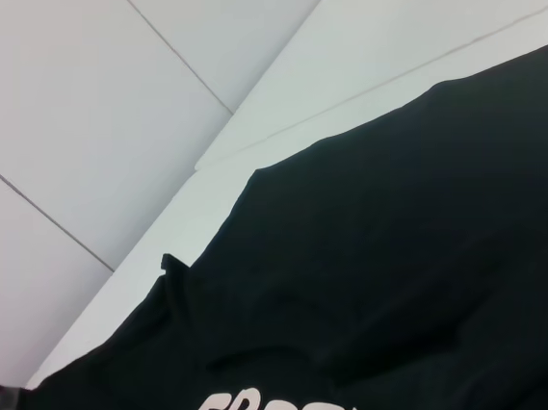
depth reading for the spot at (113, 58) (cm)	104.6
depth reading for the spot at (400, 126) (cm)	55.2
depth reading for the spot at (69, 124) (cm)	99.1
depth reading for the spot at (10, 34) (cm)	94.8
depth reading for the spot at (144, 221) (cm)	105.1
